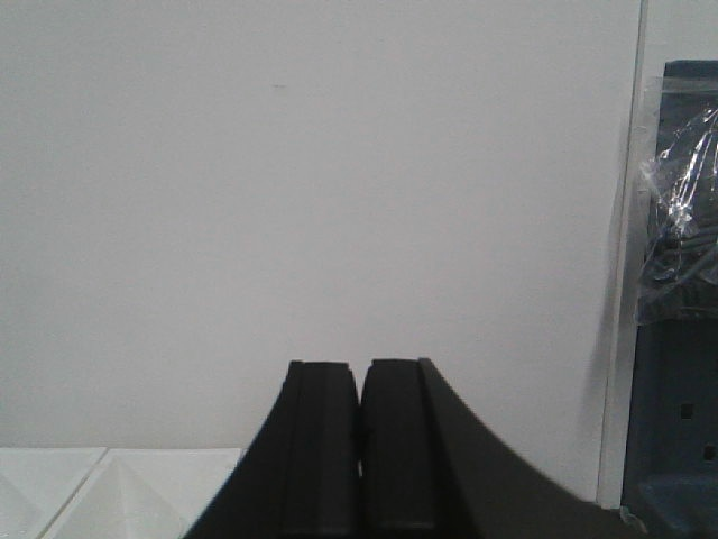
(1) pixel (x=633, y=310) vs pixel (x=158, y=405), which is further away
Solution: pixel (x=158, y=405)
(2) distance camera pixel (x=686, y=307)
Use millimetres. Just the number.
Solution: 594
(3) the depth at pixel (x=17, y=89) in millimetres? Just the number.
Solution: 637
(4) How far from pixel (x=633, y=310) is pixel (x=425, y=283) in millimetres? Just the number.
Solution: 231
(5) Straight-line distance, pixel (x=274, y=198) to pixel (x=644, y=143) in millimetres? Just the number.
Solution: 433
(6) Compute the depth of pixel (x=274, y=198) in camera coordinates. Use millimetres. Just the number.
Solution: 662
